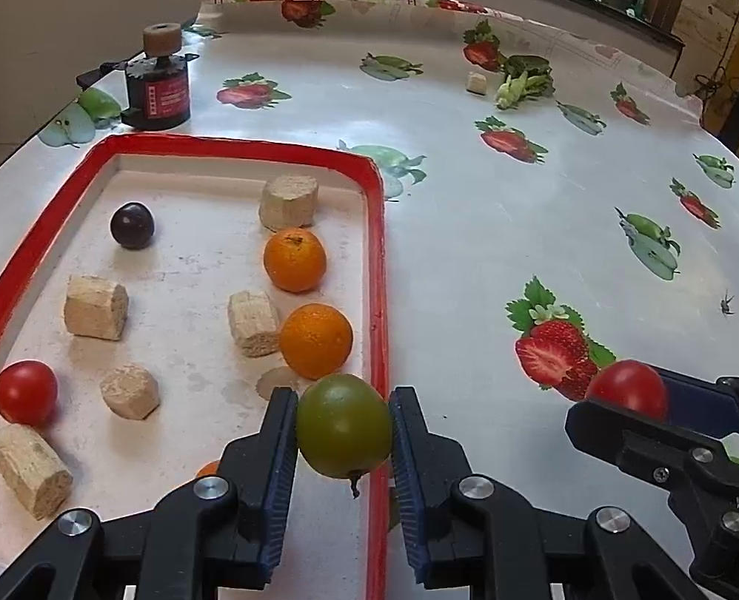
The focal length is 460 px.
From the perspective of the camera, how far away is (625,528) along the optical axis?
0.066 meters

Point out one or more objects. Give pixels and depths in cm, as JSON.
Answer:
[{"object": "red tray", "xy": [380, 271], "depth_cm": 24.2}, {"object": "green fruit", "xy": [343, 426], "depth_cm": 10.8}]

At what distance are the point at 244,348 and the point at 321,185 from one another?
0.154 m

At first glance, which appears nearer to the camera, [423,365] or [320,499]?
[320,499]

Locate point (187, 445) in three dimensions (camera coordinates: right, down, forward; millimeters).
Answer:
(-80, 66, 186)

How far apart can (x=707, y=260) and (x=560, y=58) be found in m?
0.408

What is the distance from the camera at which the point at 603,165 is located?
45.2 centimetres

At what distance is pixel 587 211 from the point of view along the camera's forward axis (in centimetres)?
37.6

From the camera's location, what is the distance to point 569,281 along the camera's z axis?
0.308 m

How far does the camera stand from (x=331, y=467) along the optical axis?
0.111 metres

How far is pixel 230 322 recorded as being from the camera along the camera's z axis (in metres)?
0.219

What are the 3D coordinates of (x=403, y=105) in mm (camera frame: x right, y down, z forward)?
(38, -204, 449)

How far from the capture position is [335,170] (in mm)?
317

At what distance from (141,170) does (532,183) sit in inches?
13.06

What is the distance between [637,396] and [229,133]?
35.8 centimetres

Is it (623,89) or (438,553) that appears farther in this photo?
(623,89)

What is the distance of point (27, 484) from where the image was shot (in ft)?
0.426

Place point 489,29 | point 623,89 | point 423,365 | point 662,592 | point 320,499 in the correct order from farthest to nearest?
point 623,89 > point 489,29 > point 423,365 > point 320,499 > point 662,592
